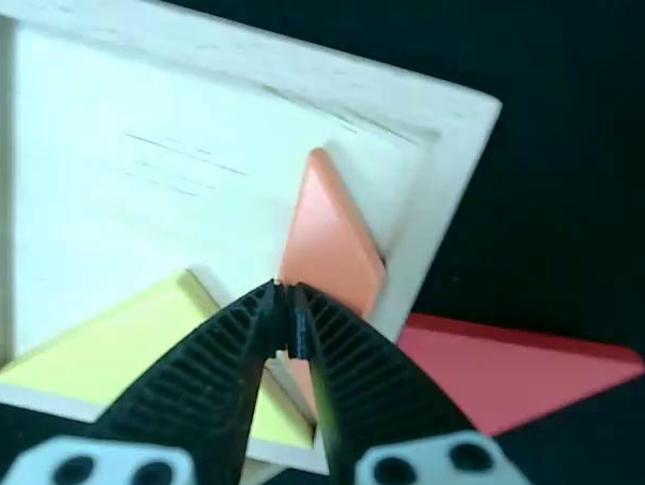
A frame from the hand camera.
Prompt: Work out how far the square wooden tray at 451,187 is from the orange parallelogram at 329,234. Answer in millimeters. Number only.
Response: 32

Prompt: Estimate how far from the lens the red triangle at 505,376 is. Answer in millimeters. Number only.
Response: 139

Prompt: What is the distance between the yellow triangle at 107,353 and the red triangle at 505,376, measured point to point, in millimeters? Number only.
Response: 116

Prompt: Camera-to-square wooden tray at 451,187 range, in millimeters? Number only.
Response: 118

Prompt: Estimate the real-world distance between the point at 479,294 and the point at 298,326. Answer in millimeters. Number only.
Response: 54

